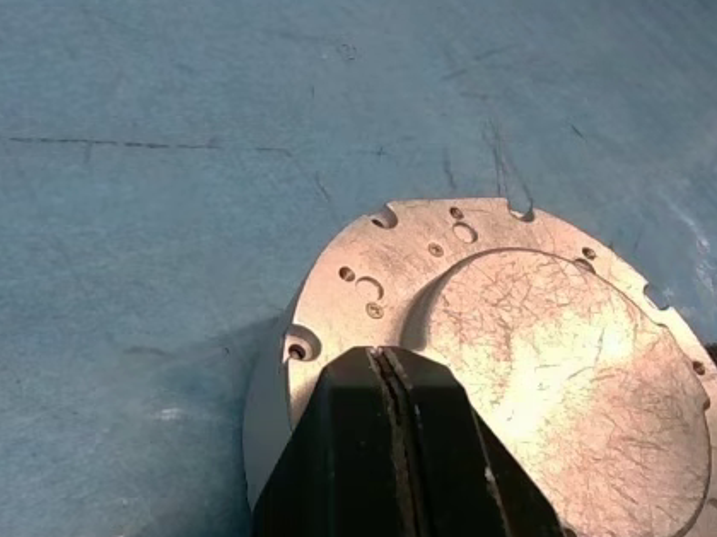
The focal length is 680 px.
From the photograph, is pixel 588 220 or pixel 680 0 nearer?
pixel 588 220

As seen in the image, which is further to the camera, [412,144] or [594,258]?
[412,144]

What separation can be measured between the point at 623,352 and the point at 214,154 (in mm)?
106

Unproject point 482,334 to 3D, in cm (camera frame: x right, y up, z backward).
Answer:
(2.1, -1.1, -11.3)

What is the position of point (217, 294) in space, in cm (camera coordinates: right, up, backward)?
(-3.1, -0.6, -14.6)

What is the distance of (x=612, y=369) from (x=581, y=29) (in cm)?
28.2

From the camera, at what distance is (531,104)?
0.907 feet

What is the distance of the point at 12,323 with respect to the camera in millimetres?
119

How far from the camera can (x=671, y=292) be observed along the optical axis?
0.800 ft

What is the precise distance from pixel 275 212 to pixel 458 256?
2.21 inches

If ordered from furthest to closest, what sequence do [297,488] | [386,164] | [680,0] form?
[680,0]
[386,164]
[297,488]

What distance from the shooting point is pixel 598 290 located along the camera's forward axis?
0.432 feet

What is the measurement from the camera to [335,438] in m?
0.071

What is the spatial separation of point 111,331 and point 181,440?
2.6cm

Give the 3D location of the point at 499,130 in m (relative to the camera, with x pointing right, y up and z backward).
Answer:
(0.051, 0.050, -0.251)

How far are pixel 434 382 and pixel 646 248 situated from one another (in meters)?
0.191

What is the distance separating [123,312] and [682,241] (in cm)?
22.3

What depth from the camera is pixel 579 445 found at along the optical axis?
0.109m

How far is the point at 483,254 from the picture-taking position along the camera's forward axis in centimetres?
12.5

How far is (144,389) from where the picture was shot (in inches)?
4.88

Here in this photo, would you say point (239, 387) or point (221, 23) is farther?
point (221, 23)

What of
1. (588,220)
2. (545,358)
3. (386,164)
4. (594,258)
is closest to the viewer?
(545,358)

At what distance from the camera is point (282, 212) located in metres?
0.170
